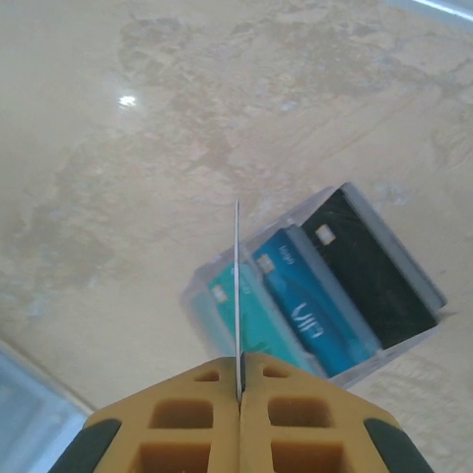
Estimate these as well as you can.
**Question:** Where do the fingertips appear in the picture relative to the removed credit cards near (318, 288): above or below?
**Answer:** In the picture, the fingertips are below the removed credit cards near (318, 288).

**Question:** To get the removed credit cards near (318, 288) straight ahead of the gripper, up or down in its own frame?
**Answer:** You'd move down.

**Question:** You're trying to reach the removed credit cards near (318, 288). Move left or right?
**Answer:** That's right.

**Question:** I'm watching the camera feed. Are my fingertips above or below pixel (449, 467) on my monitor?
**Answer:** In the shot, the fingertips are above pixel (449, 467).

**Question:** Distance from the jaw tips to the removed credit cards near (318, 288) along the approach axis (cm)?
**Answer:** Approximately 11.7 cm.

